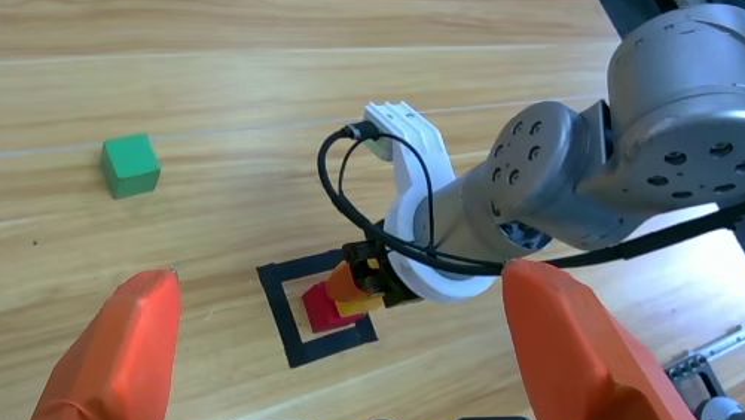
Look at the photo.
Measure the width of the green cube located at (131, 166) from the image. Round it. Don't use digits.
five centimetres
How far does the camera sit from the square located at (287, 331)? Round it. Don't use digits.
fifty-six centimetres
